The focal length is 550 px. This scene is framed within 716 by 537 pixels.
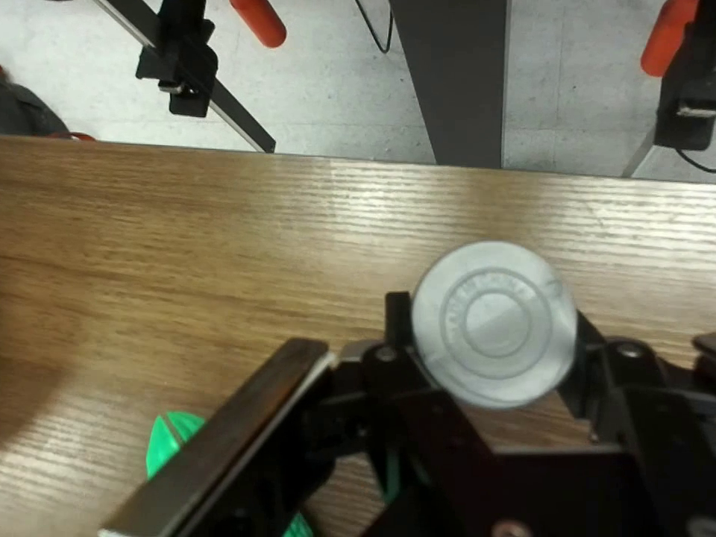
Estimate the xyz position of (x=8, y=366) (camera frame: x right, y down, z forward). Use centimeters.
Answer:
(-17.2, 4.9, 28.0)

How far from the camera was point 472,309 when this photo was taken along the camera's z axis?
13.9 centimetres

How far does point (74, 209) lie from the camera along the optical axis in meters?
0.28

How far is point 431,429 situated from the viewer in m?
0.09

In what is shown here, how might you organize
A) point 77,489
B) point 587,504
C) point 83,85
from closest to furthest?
1. point 587,504
2. point 77,489
3. point 83,85

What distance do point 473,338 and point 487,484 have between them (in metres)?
0.06

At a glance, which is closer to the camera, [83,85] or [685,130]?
[685,130]

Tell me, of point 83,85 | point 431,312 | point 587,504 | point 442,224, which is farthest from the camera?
point 83,85

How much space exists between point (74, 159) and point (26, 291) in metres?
0.07

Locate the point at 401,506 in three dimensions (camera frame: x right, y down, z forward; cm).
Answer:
(0.7, 3.7, 8.5)

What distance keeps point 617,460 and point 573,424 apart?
0.13 metres

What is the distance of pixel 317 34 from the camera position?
1.12 m

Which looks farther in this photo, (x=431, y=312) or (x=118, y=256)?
(x=118, y=256)

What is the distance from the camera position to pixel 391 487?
108 mm

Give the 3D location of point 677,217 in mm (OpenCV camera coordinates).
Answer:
(125, -20, 208)

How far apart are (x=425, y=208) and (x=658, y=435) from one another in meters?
0.16

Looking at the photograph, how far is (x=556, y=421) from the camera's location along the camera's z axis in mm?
211

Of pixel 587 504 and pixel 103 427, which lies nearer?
pixel 587 504

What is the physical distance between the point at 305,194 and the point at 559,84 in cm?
85.9

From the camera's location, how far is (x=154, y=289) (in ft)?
0.87

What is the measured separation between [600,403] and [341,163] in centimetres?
16.1

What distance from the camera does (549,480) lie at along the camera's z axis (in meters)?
0.09

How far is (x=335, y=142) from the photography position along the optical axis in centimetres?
106.7
